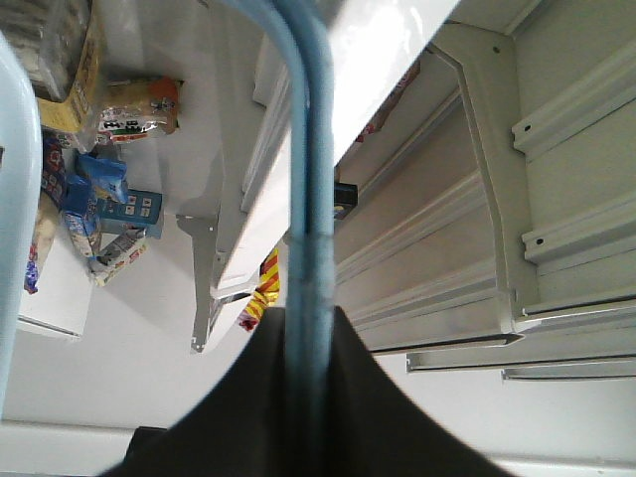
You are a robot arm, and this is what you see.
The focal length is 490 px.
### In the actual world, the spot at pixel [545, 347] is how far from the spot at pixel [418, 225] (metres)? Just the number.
0.380

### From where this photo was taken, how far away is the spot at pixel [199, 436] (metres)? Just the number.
0.068

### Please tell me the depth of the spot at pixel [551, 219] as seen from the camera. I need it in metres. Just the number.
0.487

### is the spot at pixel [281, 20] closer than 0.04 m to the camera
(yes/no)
no

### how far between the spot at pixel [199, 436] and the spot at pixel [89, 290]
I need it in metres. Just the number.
1.255

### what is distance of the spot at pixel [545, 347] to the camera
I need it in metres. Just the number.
0.893

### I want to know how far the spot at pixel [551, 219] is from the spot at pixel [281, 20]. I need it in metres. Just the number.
0.469

